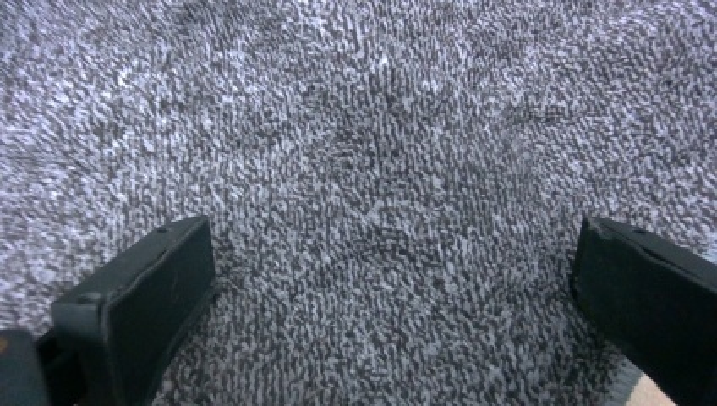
Query: Compute the depth of the spot at pixel (585, 386) in camera coordinates. Report lengths in m. Answer in a sentence.
Result: From the viewpoint of this photo, the spot at pixel (585, 386) is 0.078 m away.
Query: In terms of depth, which comes first from the camera: the spot at pixel (359, 78) or the spot at pixel (100, 332)? Answer in a sentence.
Result: Depth-wise, of the spot at pixel (359, 78) and the spot at pixel (100, 332), the nearer is the spot at pixel (100, 332).
Query: Does the spot at pixel (496, 17) lie farther from the camera than the spot at pixel (340, 288)? Write 1 for yes and 0 for no.
Result: 1
Query: What's the distance from my viewpoint to the spot at pixel (459, 146), in m? Answer in a sentence.
Result: The photo places the spot at pixel (459, 146) at a depth of 0.096 m.
Query: How much distance separates the camera from the spot at pixel (166, 90), in m? Answer in a sentence.
Result: The camera depth at the spot at pixel (166, 90) is 0.117 m.
Query: Distance from the spot at pixel (340, 288) to the spot at pixel (585, 386), in m? Answer in a sentence.
Result: The segment joining the spot at pixel (585, 386) and the spot at pixel (340, 288) has a length of 0.057 m.
Query: What's the straight distance from the spot at pixel (359, 78) over to the spot at pixel (100, 332), in m? Answer in a sentence.
Result: The spot at pixel (100, 332) lies at a distance from the spot at pixel (359, 78) of about 0.087 m.
